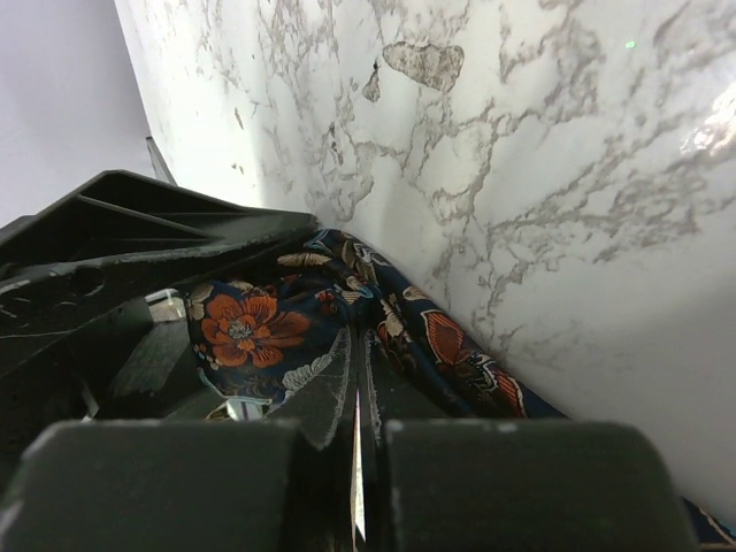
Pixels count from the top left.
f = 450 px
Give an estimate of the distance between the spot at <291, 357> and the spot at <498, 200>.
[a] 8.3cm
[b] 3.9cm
a

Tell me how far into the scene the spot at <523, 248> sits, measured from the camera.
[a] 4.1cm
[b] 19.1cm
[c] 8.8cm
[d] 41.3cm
c

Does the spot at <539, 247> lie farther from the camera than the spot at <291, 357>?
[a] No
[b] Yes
a

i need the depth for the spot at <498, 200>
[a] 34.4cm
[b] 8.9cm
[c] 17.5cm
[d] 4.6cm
b

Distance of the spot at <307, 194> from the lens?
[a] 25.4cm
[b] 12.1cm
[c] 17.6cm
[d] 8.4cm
c

